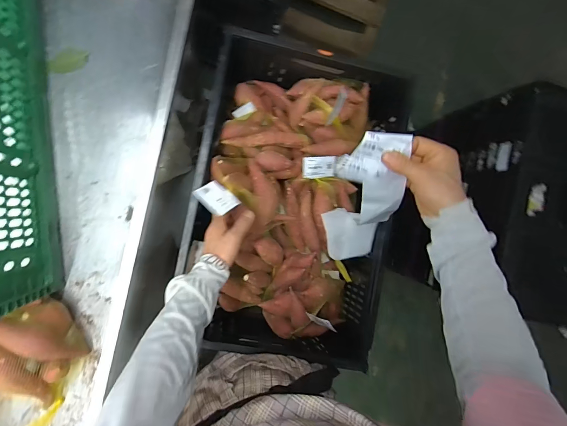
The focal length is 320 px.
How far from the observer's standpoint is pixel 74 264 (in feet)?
1.715

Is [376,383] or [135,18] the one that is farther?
[376,383]

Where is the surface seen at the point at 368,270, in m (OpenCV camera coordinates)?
(0.165, 0.112, 0.638)

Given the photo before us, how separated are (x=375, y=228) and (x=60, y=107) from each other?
608mm

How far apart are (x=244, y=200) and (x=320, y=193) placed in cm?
17.6

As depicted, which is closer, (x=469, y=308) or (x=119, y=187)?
(x=469, y=308)

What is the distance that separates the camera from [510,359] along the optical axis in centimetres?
39.7

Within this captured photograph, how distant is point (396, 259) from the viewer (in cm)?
114.7

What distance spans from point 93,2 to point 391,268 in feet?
3.624

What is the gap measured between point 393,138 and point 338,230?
0.264m

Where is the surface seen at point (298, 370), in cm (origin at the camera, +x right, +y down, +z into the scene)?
(2.3, 25.0, 51.4)

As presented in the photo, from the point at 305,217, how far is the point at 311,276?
0.406ft

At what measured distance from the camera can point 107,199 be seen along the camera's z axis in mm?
537

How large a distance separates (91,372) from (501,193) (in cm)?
93.2

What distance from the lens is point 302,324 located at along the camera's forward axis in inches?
24.86

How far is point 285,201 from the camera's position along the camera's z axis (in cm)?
68.7

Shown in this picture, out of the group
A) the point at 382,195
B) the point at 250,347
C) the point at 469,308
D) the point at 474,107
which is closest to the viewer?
the point at 469,308

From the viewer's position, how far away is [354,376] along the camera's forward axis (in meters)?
1.177

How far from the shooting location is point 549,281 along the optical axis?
2.641 feet

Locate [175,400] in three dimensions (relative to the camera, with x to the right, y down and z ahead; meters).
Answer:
(-0.122, 0.212, 0.358)

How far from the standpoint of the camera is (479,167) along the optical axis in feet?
2.840

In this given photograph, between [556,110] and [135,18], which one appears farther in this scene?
[556,110]

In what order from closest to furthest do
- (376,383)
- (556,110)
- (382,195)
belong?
(382,195) < (556,110) < (376,383)
